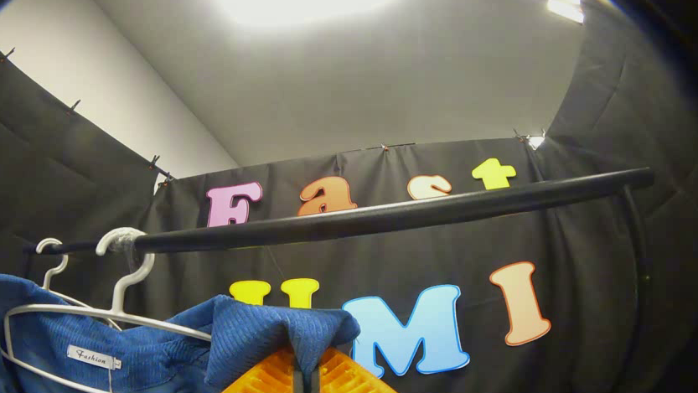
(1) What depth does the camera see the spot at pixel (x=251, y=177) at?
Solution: 108.7 centimetres
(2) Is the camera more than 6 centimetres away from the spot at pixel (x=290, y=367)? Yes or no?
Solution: yes
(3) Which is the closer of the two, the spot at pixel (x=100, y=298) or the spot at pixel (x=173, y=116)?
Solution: the spot at pixel (x=100, y=298)
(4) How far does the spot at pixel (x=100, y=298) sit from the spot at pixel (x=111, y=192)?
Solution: 52.2 centimetres
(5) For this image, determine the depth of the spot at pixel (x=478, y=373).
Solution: 52.8 centimetres
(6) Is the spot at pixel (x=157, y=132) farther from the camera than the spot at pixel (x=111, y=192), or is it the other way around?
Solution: the spot at pixel (x=157, y=132)
